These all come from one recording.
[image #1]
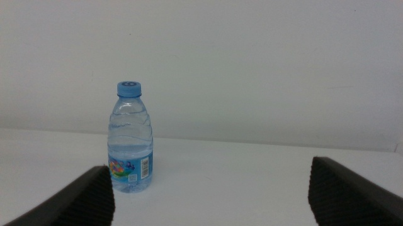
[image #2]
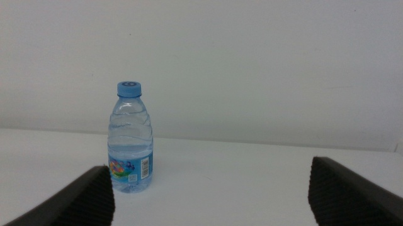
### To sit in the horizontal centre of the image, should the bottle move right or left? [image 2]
right

